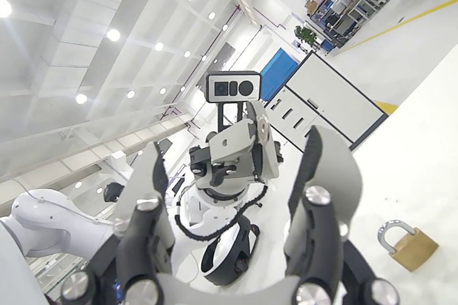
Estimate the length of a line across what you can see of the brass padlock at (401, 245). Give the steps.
Real span: about 4.2 cm
Endpoints: (392, 257), (416, 228)
Span in pixels = sqrt((416 - 392)^2 + (257 - 228)^2) = 38 px
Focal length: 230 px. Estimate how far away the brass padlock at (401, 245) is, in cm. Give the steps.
Distance = focal length * real span / span in pixels = 230 * 4.2 / 38 = 25.4 cm
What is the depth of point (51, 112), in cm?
455.5
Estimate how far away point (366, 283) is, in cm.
7.9
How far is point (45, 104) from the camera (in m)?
4.262
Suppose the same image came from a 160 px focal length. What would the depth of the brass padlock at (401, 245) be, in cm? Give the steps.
Distance = focal length * real span / span in pixels = 160 * 4.2 / 38 = 17.7 cm
